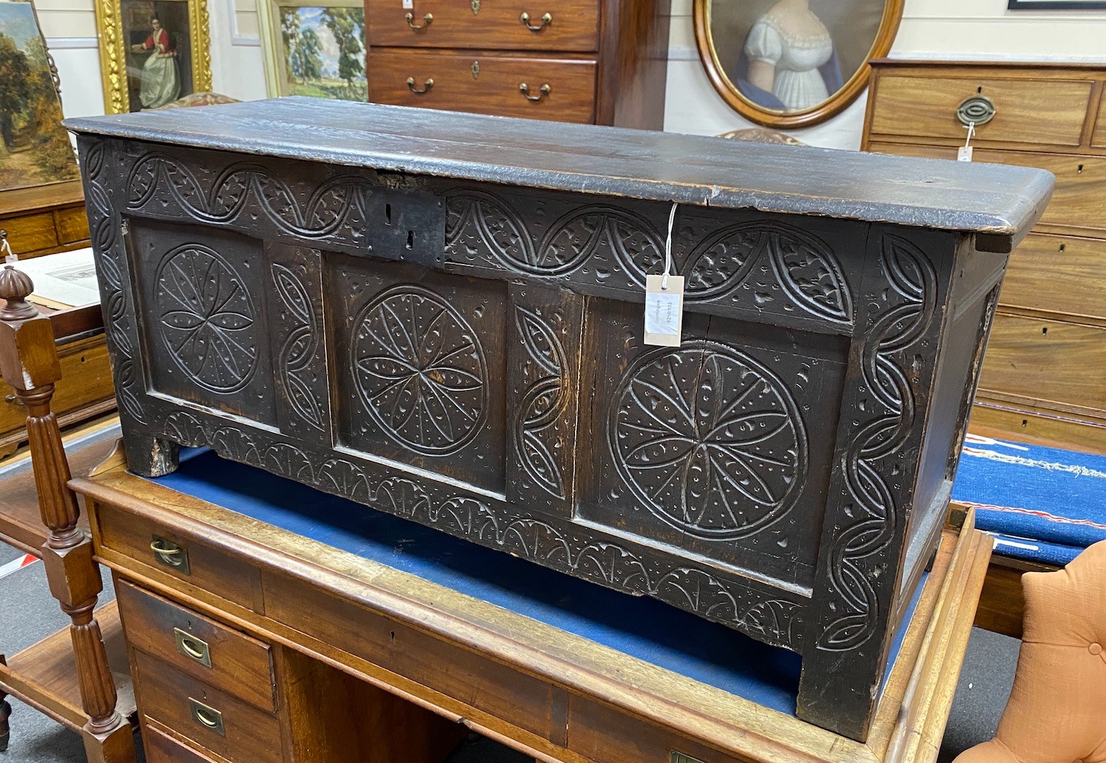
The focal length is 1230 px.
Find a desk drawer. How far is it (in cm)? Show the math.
Location: (416, 656)
Opposite edges: (265, 590), (562, 717)
Apparent size = sqrt((562 - 265)^2 + (717 - 590)^2) = 323 px
True size ≈ 39.3 cm
Distance from the camera = focal length * true size / apparent size = 1230 * 39.3 / 323 = 149.7 cm
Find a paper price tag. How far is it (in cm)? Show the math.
Location: (664, 311)
Opposite edges: (663, 277), (664, 346)
Apparent size = sqrt((664 - 663)^2 + (346 - 277)^2) = 69 px
True size ≈ 7.2 cm
Distance from the camera = focal length * true size / apparent size = 1230 * 7.2 / 69 = 128.3 cm
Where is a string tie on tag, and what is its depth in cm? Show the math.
Location: (668, 249)
Opposite edges: (664, 290), (674, 201)
Apparent size = sqrt((674 - 664)^2 + (290 - 201)^2) = 90 px
True size ≈ 9.0 cm
Distance from the camera = focal length * true size / apparent size = 1230 * 9.0 / 90 = 123.0 cm
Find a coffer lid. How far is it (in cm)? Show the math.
Location: (614, 164)
Opposite edges: (70, 124), (1045, 203)
Apparent size = sqrt((1045 - 70)^2 + (203 - 124)^2) = 978 px
True size ≈ 109.0 cm
Distance from the camera = focal length * true size / apparent size = 1230 * 109.0 / 978 = 137.1 cm
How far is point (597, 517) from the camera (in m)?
1.392
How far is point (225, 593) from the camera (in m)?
1.662
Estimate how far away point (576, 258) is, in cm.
130.0
